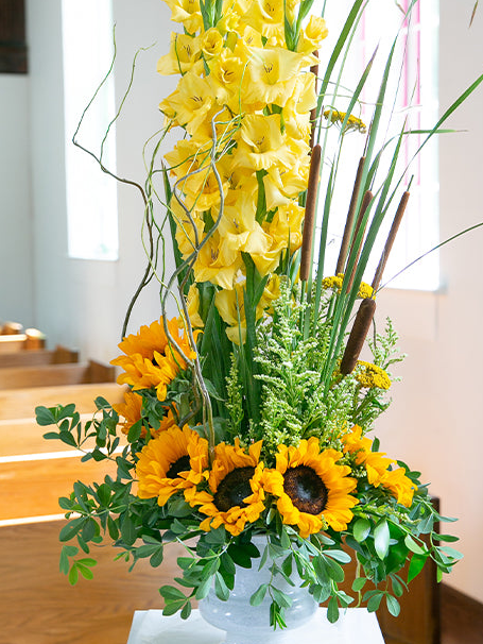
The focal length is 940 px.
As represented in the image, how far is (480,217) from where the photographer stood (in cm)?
290

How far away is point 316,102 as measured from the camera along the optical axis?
1058mm

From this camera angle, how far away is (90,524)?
115 cm

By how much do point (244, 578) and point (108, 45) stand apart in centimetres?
612

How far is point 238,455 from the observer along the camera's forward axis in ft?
3.39

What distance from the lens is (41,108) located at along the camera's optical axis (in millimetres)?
7853

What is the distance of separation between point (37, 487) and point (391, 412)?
1296 mm

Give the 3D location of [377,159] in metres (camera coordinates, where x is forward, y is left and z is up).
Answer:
(1.06, -0.15, 0.18)

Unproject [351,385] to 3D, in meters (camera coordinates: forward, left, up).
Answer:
(1.12, -0.13, -0.08)

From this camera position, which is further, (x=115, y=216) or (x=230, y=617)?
(x=115, y=216)

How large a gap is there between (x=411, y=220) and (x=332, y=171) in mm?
2597

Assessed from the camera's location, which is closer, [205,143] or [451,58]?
[205,143]

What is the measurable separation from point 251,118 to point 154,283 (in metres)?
3.88

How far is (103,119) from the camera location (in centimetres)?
696

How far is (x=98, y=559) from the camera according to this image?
7.00ft

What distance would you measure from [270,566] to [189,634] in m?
0.25

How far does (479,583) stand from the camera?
117 inches

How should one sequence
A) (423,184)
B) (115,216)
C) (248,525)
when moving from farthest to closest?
(115,216)
(423,184)
(248,525)

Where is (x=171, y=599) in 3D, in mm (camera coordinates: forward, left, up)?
(1016, 75, -297)

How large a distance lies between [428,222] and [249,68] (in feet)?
8.89

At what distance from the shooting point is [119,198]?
5.84 meters

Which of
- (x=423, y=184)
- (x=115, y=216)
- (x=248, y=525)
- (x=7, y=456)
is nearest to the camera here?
(x=248, y=525)

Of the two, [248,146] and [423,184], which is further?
[423,184]
